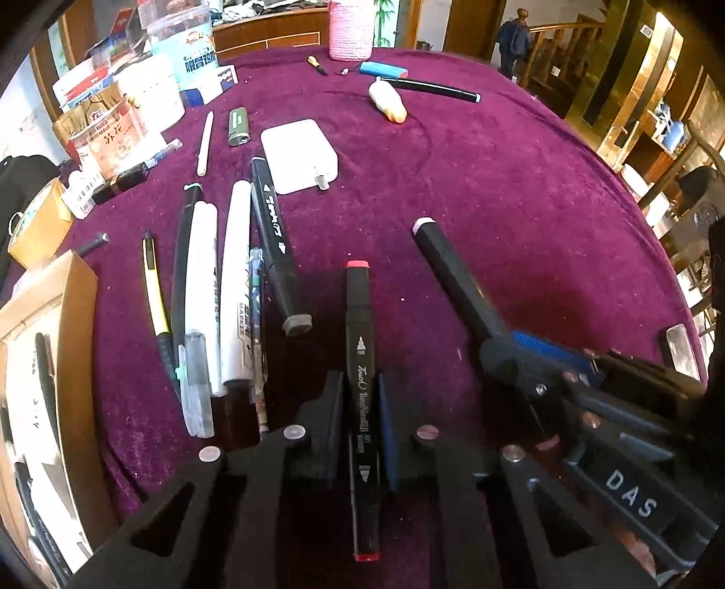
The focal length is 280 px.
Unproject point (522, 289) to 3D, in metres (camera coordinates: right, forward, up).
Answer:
(0.103, 0.155, 0.010)

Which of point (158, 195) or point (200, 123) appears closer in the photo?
point (158, 195)

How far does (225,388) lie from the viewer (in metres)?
0.11

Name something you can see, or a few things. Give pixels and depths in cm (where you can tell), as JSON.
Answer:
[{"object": "cardboard box", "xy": [40, 361]}, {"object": "green lighter", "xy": [238, 126], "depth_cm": 20.9}, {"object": "white stick", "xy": [204, 144], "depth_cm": 20.7}, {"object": "white charger", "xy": [299, 154], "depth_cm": 16.6}, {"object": "pink knitted cup", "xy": [352, 28]}, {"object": "orange-tipped toy", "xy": [388, 101], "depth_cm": 22.8}]

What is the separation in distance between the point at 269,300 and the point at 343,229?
6.3 cm

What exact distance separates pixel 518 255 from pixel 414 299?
0.286 feet

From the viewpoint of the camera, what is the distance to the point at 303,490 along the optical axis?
0.06 m

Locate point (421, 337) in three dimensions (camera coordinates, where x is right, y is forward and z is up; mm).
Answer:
(31, 138, -17)

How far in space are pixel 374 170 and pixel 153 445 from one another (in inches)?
9.19

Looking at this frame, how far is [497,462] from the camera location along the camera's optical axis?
62mm

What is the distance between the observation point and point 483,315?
0.422ft

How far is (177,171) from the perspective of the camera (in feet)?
0.64

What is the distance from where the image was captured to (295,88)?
0.28 meters

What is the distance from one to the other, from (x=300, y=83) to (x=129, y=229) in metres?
0.29

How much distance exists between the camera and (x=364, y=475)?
0.10m

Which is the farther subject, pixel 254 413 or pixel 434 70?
pixel 434 70

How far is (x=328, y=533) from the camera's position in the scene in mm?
93

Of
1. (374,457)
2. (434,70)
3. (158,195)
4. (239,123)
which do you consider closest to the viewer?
(374,457)
